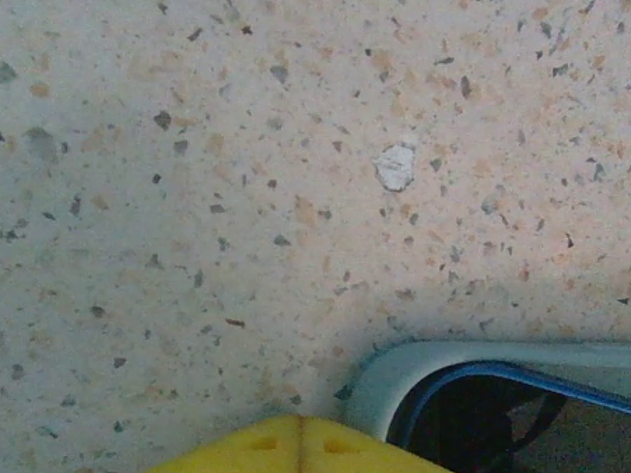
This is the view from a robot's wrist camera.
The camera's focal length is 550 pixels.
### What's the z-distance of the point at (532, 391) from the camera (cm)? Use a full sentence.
The point at (532, 391) lies at roughly 10.8 cm from the camera.

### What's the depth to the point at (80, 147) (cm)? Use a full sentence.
From the viewpoint of this photo, the point at (80, 147) is 7.6 cm away.

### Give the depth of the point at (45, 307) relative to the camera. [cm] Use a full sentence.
From where the picture was taken, the point at (45, 307) is about 7.7 cm away.

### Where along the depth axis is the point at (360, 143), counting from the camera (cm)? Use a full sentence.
In camera coordinates, the point at (360, 143) has a depth of 9.3 cm.

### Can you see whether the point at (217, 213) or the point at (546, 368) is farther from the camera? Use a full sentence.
Between the point at (546, 368) and the point at (217, 213), the one that lies farther from the camera is the point at (546, 368).

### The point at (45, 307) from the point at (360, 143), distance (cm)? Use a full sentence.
The point at (45, 307) and the point at (360, 143) are 5.6 cm apart.

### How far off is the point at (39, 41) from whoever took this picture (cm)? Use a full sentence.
The point at (39, 41) is at a depth of 7.3 cm.

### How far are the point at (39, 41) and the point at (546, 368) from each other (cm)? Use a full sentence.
The Euclidean distance from the point at (39, 41) to the point at (546, 368) measures 10.5 cm.

